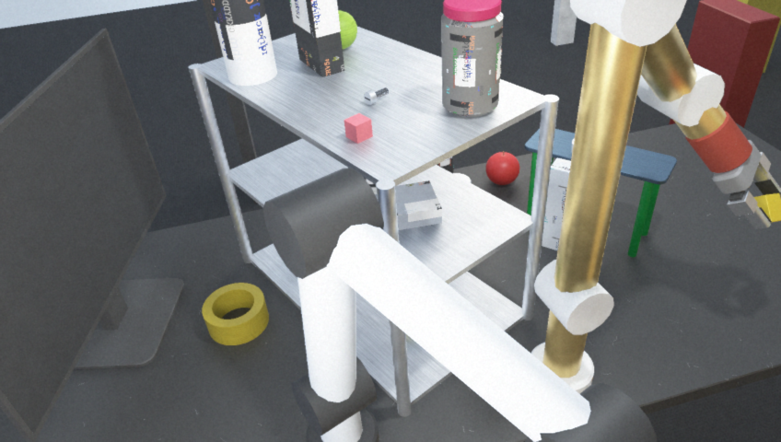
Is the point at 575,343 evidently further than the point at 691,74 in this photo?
Yes

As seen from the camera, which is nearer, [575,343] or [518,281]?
[575,343]

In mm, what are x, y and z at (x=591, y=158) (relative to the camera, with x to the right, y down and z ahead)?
(231, -71, 683)

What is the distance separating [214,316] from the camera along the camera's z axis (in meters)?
1.054

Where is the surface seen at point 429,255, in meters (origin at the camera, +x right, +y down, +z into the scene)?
(0.058, 0.052, 0.887)

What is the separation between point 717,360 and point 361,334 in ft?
1.934

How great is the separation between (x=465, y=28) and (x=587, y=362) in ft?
1.817

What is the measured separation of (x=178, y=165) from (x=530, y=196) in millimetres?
2161

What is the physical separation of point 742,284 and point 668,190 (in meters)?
0.309

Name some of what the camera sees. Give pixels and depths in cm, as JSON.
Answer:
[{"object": "box", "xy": [417, 205], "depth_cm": 93.6}]

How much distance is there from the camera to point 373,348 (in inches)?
40.20

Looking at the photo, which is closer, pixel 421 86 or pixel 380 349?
pixel 421 86

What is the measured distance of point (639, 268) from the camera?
1.149 meters

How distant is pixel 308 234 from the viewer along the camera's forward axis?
0.529 meters

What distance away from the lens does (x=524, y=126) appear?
3.005 m

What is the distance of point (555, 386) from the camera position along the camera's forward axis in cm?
54.1

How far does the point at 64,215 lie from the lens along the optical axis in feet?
3.058

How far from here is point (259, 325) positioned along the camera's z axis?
3.501 ft
